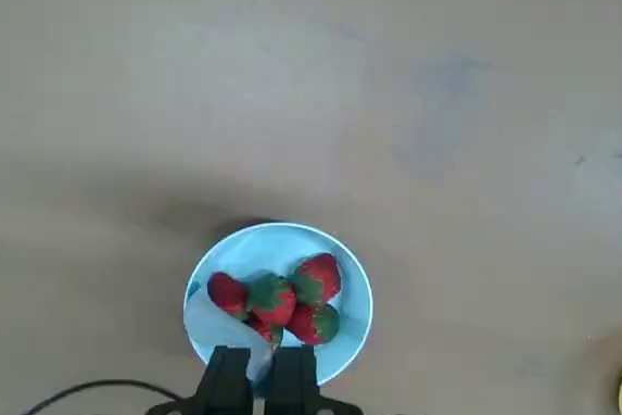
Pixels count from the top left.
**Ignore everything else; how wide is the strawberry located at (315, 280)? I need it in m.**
0.031 m

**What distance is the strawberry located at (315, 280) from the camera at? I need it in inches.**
10.8 in

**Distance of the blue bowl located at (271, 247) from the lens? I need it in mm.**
292 mm

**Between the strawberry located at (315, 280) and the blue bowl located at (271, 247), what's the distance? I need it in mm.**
40 mm

